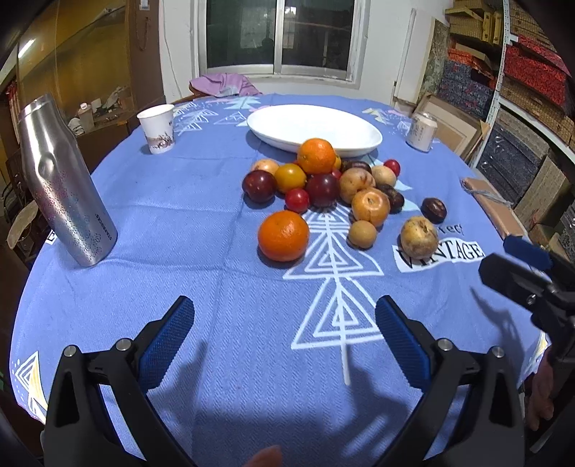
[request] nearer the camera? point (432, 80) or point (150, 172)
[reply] point (150, 172)
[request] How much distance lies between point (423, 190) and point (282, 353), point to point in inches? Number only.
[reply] 12.7
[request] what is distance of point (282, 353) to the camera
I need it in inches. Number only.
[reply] 5.7
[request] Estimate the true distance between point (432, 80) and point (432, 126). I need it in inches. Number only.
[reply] 57.1
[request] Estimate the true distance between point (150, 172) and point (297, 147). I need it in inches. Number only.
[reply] 9.4
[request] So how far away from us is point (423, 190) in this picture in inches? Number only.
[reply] 12.0
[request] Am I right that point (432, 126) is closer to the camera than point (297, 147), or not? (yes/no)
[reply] No.
